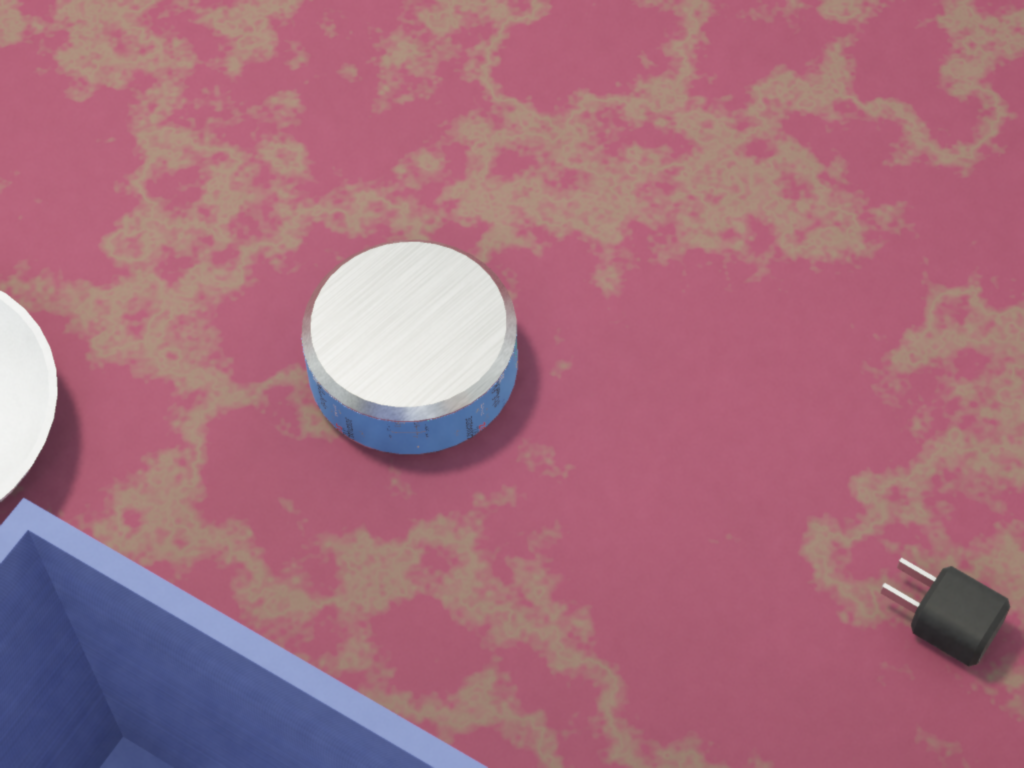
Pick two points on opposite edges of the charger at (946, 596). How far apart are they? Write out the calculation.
Actual size ≈ 2.9 cm
Opposite edges: (922, 638), (961, 571)
Apparent size = √((961 − 922)² + (638 − 571)²) = 78 px
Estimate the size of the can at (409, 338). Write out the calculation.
Actual size ≈ 8.7 cm
Opposite edges: (409, 240), (409, 454)
Apparent size = 454 − 240 = 214 px
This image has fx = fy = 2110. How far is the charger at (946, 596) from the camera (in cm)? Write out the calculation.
Distance = focal length × actual size ÷ apparent size = 2110 × 2.9 ÷ 78 = 78.4 cm
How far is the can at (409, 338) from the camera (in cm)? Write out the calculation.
Distance = focal length × actual size ÷ apparent size = 2110 × 8.7 ÷ 214 = 85.8 cm
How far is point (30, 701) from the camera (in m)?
0.690
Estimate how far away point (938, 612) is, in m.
0.775
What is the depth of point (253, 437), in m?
0.843
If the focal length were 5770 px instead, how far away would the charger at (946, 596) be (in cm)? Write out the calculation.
Distance = focal length × actual size ÷ apparent size = 5770 × 2.9 ÷ 78 = 214.5 cm
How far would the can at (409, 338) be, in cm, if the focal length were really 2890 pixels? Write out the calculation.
Distance = focal length × actual size ÷ apparent size = 2890 × 8.7 ÷ 214 = 117.5 cm
